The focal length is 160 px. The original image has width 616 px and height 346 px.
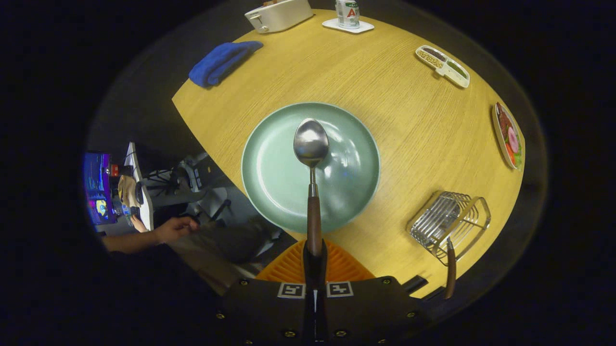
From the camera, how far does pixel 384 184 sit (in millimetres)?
225

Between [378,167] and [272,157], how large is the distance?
0.531 feet

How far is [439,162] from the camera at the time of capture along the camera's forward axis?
0.21 meters

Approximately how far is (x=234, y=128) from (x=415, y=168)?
33.3 centimetres

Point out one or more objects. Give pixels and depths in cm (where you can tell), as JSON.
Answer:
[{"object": "spoon", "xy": [311, 144]}, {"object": "wooden handle", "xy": [451, 268]}, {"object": "plate", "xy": [269, 168], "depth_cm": 24.6}]

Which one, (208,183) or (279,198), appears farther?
(208,183)

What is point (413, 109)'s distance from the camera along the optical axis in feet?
0.69

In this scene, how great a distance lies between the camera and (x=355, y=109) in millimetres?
228

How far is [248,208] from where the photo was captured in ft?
3.53

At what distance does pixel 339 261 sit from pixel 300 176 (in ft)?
0.53

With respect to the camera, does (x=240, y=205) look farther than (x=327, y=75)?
Yes

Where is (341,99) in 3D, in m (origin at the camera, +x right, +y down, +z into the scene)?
(0.050, -0.154, 0.232)

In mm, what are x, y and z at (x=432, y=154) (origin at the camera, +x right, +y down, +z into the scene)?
(204, -48, 208)

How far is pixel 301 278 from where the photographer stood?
8.1cm

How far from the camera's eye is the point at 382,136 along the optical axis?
8.77 inches

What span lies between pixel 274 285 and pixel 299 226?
0.16 meters

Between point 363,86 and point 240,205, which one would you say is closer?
point 363,86

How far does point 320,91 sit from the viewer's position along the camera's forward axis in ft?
0.78
